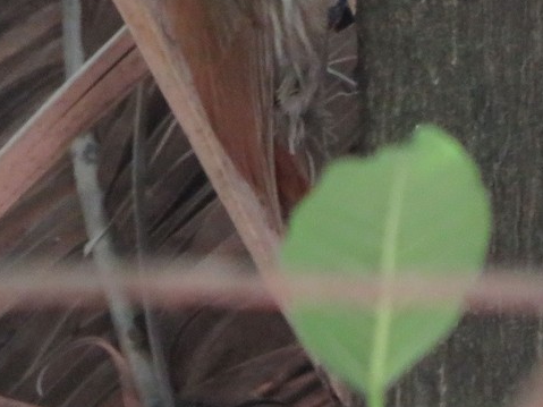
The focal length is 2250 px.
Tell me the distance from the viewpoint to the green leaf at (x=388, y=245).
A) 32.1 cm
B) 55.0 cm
B) 55.0 cm
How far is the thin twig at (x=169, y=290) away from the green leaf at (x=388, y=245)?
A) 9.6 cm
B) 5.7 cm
B) 5.7 cm
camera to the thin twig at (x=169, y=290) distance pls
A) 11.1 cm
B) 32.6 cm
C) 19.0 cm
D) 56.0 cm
D) 56.0 cm
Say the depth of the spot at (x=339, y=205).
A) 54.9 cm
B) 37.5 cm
A) 54.9 cm
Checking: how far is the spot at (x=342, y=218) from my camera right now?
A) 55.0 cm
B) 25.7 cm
A) 55.0 cm
